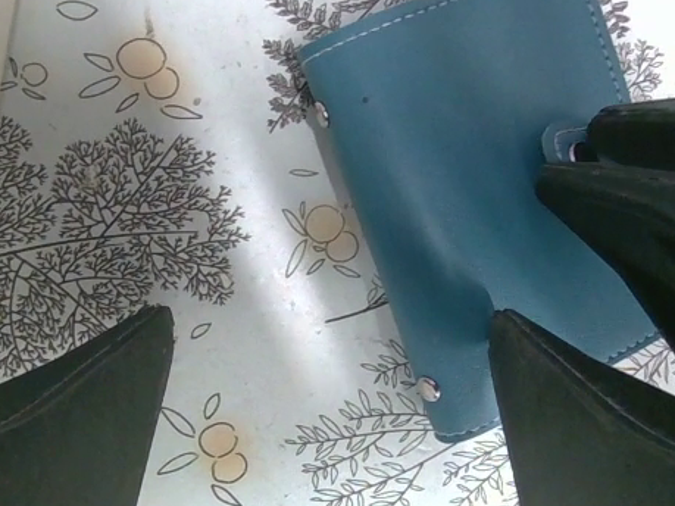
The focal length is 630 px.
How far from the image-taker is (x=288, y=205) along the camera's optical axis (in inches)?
6.31

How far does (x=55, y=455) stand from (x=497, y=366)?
92 mm

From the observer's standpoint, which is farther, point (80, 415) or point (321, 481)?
point (321, 481)

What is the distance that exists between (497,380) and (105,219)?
9.9 cm

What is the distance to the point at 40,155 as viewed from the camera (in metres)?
0.147

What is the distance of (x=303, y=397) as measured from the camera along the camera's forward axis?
16.5 centimetres

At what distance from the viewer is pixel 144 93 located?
0.496 ft

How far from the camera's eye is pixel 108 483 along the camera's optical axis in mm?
110

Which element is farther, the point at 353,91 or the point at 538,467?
the point at 353,91

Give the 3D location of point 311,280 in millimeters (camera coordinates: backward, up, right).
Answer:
(-163, -7, -7)

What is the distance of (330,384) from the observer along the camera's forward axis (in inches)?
6.54

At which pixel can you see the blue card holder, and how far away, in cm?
(452, 175), 14.8 cm

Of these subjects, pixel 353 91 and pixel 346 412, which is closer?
pixel 353 91

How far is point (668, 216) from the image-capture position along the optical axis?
10.9 cm

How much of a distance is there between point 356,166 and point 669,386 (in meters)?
0.119

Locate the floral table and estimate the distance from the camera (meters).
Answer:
(158, 175), 0.153 meters

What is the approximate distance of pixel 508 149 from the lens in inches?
5.93

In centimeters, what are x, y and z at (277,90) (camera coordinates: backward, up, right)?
(-15.7, 4.1, -1.5)

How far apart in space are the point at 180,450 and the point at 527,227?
0.335 ft
